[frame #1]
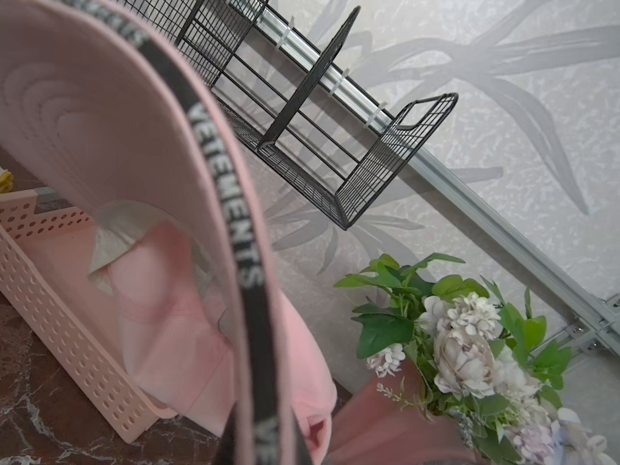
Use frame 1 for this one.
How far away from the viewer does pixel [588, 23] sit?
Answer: 48.1 centimetres
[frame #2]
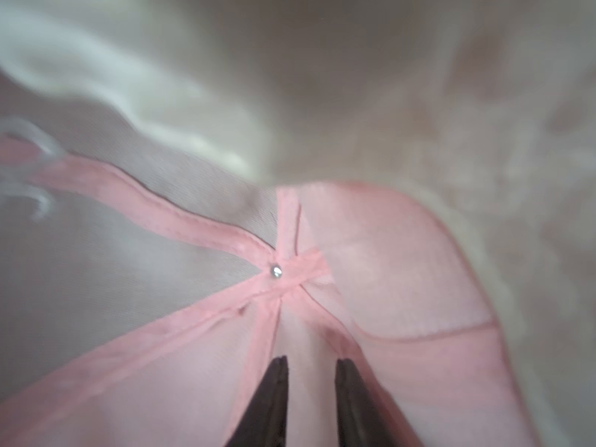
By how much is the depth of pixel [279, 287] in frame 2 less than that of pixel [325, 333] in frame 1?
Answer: 54.3 centimetres
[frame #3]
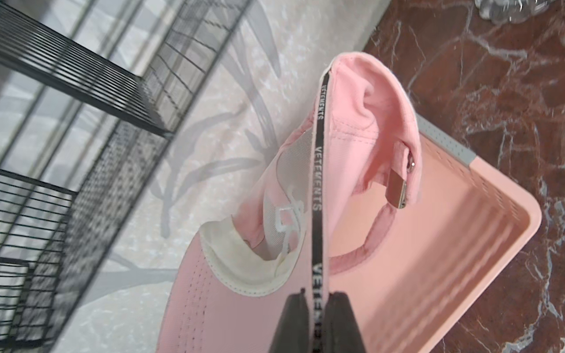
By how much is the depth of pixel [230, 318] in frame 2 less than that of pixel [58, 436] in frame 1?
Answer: 14.4 centimetres
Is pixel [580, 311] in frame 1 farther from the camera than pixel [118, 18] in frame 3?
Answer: Yep
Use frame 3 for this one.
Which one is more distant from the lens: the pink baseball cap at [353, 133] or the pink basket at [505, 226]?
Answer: The pink basket
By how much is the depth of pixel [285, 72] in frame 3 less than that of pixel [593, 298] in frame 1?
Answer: 12.3 centimetres
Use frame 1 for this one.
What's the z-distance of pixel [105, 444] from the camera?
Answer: 30.6 centimetres
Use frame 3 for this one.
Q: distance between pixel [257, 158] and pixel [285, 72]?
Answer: 13.8 centimetres
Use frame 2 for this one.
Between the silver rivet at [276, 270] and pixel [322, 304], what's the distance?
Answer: 2.8 centimetres
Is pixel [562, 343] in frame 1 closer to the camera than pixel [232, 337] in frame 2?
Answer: Nope
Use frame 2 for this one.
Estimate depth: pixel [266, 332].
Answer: 13.1 centimetres
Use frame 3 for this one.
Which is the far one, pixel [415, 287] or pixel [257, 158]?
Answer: Pixel [257, 158]
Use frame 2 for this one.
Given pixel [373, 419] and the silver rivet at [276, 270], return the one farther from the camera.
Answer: The silver rivet at [276, 270]
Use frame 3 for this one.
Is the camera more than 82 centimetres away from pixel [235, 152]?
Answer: Nope
